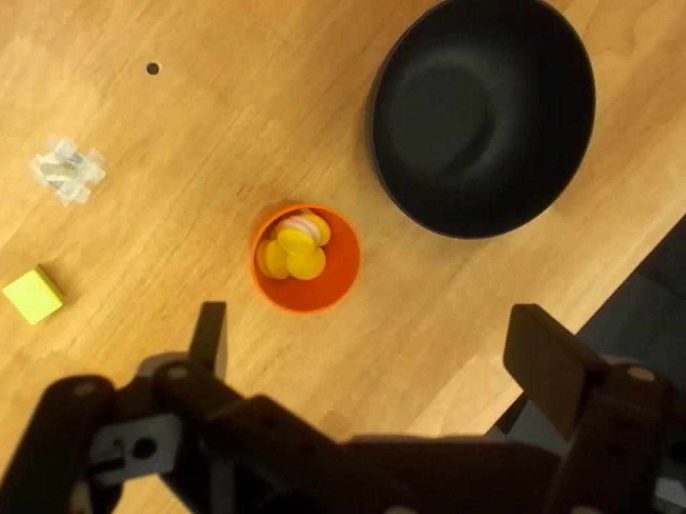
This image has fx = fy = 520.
Which side of the orange cup, right or left in the camera view, faces away from the yellow block seen at [33, 295]?
[1] right
[2] left
[1]
If the yellow block seen at [33, 295] slides right in the image, does the sideways gap between it and the orange cup get smaller?
[1] yes
[2] no
[1]
If a grasp were aimed at the exact centre of this view, on which side of the gripper would the black bowl seen at [481, 120] be, right or left?
[1] left
[2] right
[2]
Starting from the centre of the picture, which direction leads toward the black bowl seen at [481, 120], left or right?
[1] right
[2] left
[1]
